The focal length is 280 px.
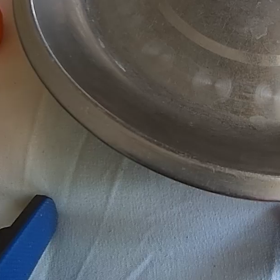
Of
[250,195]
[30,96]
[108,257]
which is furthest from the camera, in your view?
[30,96]

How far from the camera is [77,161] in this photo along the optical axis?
0.359 ft

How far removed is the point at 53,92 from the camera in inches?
3.44

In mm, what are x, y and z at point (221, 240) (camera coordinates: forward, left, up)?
(96, -29, -38)

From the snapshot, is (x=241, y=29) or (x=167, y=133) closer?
(x=167, y=133)

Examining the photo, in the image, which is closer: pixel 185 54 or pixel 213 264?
pixel 213 264

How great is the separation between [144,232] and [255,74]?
0.080 m

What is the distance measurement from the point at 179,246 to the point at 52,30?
0.095 metres

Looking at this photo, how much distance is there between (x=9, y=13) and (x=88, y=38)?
59 mm

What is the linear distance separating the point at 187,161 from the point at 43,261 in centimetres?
7.1

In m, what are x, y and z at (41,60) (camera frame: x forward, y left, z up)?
(0.090, 0.035, 0.027)

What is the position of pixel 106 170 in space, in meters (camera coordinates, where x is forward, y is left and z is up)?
(0.107, 0.013, -0.012)

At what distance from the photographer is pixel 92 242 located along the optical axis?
0.331 ft

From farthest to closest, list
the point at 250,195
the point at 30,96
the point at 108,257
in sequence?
1. the point at 30,96
2. the point at 108,257
3. the point at 250,195

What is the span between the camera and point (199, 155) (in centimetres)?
8.1

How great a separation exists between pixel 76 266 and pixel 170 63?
9.2 cm

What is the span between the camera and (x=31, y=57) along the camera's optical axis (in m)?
0.091

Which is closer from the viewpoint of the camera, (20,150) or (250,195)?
(250,195)

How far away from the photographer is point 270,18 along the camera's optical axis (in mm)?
117

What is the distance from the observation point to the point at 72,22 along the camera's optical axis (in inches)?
4.57

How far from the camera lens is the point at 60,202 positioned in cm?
10.6

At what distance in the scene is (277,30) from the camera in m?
0.115
